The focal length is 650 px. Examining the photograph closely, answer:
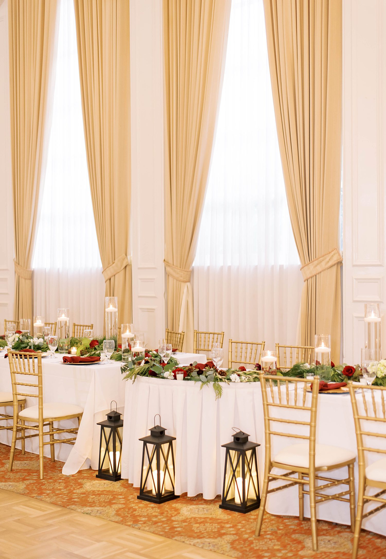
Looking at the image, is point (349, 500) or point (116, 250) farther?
point (116, 250)

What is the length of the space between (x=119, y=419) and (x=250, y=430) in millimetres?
1173

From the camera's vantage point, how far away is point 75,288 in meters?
9.55

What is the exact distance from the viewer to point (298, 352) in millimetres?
5461

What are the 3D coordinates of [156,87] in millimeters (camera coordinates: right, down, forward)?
(-462, -2438, 8195)

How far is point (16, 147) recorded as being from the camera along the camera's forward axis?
10.1 metres

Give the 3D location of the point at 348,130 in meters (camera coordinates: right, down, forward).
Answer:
(1.57, -1.51, 6.55)

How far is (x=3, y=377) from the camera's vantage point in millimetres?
6352

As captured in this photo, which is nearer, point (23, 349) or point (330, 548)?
point (330, 548)

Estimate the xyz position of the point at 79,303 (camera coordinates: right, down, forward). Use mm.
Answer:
(-1664, 360, 9508)

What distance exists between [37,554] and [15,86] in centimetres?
808

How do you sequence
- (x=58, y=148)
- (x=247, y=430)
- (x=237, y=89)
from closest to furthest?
(x=247, y=430) → (x=237, y=89) → (x=58, y=148)

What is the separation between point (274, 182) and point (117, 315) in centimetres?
282

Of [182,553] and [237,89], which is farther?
[237,89]

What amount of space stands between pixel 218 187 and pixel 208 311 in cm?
152

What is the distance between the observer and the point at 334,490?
4043 mm

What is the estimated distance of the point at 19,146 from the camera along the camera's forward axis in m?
10.0

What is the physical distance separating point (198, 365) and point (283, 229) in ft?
10.1

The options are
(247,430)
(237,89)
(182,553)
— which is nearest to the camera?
(182,553)

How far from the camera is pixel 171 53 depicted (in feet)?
26.4

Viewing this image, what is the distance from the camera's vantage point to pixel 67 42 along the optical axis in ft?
31.3

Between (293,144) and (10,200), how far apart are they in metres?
5.29

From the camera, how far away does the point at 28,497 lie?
4660mm
